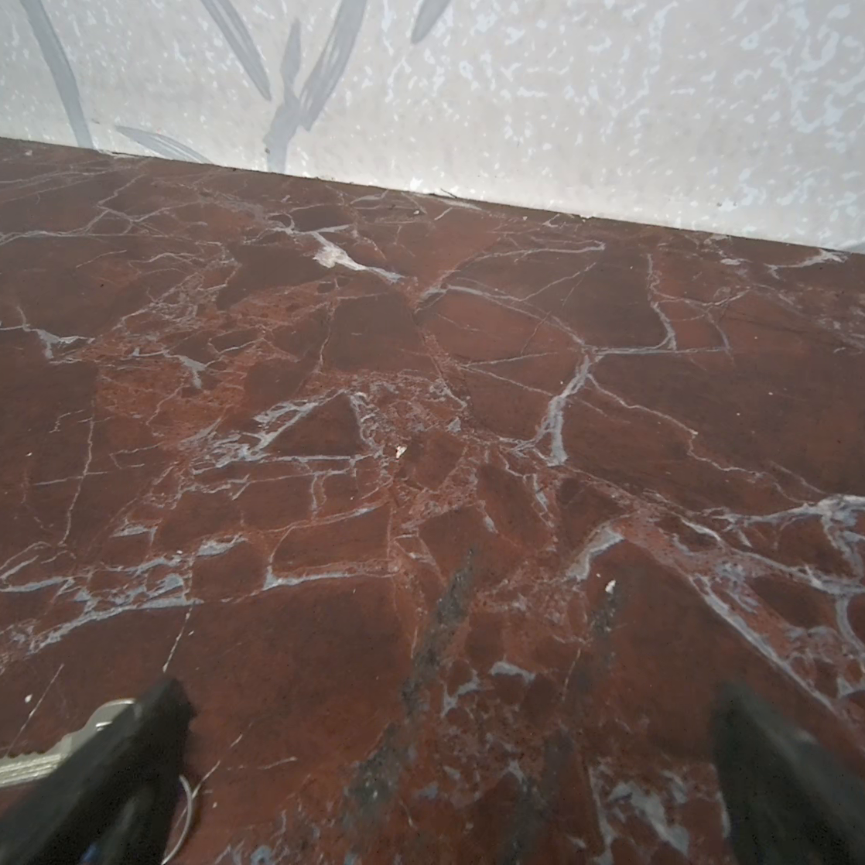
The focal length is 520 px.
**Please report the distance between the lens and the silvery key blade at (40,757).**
~6.2 inches

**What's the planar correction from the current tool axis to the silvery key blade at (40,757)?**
Left by 4.7 inches and down by 2.9 inches

